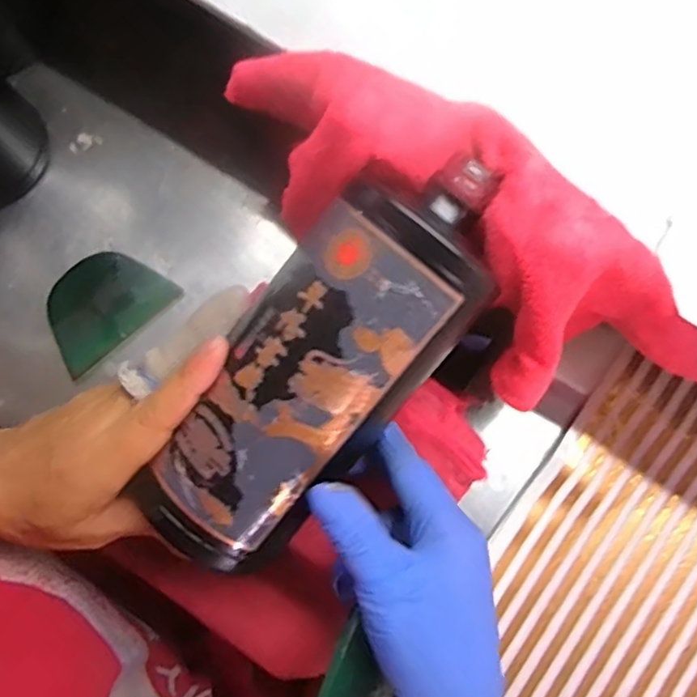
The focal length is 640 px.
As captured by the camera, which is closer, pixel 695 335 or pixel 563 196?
pixel 563 196

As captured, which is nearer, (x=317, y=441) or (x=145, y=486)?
(x=317, y=441)

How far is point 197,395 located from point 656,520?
277mm

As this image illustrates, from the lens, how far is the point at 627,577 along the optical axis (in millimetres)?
373

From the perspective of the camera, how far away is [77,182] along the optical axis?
0.415 metres

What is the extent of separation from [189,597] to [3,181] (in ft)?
0.940

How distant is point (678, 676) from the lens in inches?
14.22

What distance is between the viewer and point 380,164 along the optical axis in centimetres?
26.5

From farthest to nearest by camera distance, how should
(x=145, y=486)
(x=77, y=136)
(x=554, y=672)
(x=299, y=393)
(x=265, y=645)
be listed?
1. (x=77, y=136)
2. (x=554, y=672)
3. (x=265, y=645)
4. (x=145, y=486)
5. (x=299, y=393)

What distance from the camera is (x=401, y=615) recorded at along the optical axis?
0.252 m

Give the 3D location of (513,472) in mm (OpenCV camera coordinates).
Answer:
(99, 74, 387)

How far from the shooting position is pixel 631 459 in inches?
14.94

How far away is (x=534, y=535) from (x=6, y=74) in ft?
1.482

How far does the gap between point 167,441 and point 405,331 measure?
111 mm

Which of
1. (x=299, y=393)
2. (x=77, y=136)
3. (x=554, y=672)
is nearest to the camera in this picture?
(x=299, y=393)

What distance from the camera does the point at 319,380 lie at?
24.8 cm

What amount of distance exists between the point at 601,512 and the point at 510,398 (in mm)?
116

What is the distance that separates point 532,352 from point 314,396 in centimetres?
10.2

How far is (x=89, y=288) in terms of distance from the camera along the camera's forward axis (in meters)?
0.393

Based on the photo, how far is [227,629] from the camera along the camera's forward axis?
32.2 centimetres

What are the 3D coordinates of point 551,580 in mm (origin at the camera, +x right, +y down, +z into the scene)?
(117, 133, 372)

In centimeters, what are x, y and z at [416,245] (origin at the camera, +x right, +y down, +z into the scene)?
(2.8, -4.2, 26.0)
